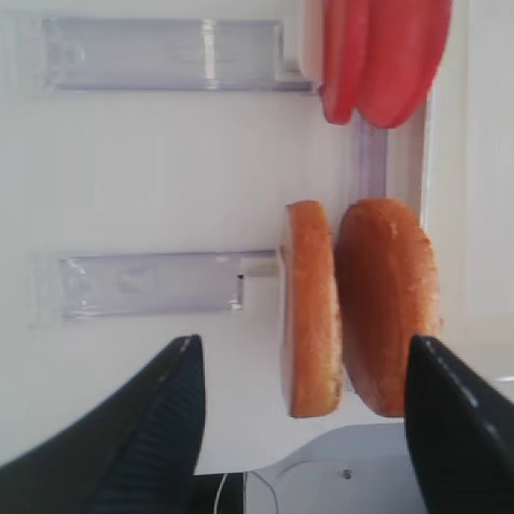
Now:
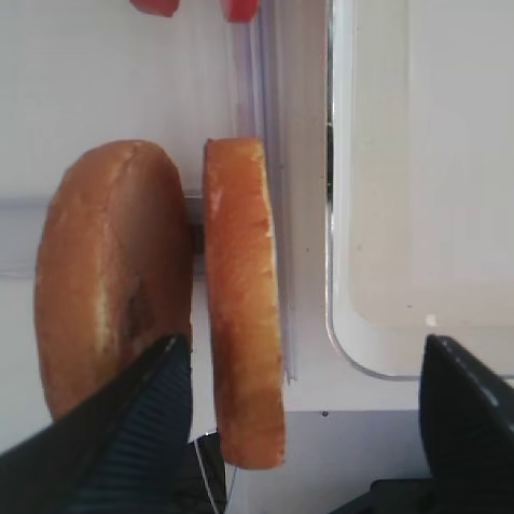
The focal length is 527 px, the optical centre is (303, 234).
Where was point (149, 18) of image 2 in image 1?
[291, 125]
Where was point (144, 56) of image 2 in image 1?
[286, 149]
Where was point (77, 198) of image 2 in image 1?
[309, 227]
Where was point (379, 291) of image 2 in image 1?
[443, 318]
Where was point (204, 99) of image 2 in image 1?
[324, 178]
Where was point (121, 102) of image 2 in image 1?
[266, 180]
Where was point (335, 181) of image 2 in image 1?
hidden
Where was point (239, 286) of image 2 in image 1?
[420, 275]
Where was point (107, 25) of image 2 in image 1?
[262, 129]
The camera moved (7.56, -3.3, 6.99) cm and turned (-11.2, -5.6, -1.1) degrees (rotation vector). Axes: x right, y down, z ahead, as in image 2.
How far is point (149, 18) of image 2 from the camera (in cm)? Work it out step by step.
Same point in image 1: (291, 125)
Lens distortion: small
With the camera's turn undone = (291, 125) rotated by (11.2, 5.6, 1.1) degrees = (347, 11)
Shift in x = 347 - 149 = 198 px
Pixels from centre = 347 - 303 = 44 px
Depth = (focal length * move right - pixels from centre * move ahead) / shift = (527 * 7.56 - 44 * 6.99) / 198 = (3984.12 - 307.56) / 198 = 3676.56 / 198 = 18.6 cm
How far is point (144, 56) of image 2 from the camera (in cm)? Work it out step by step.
Same point in image 1: (286, 149)
Lens distortion: small
With the camera's turn undone = (286, 149) rotated by (11.2, 5.6, 1.1) degrees = (341, 38)
Shift in x = 341 - 144 = 197 px
Pixels from centre = 341 - 303 = 38 px
Depth = (focal length * move right - pixels from centre * move ahead) / shift = (527 * 7.56 - 38 * 6.99) / 197 = (3984.12 - 265.62) / 197 = 3718.5 / 197 = 18.9 cm
